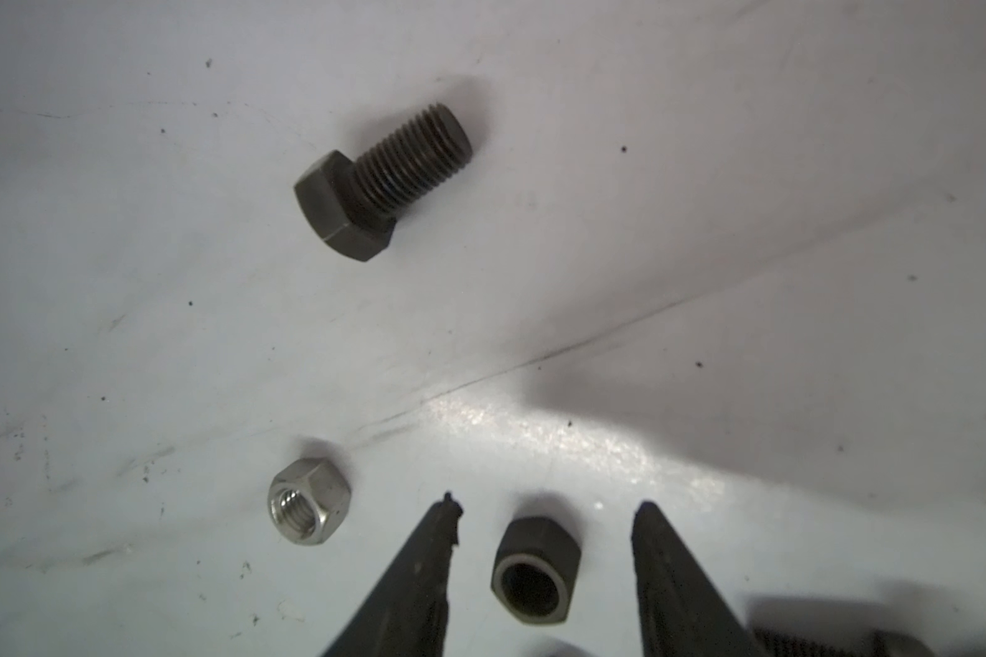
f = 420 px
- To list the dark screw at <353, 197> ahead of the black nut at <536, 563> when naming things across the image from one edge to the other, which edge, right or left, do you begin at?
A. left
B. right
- A
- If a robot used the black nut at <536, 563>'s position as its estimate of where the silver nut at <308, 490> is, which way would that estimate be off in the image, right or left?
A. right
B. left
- A
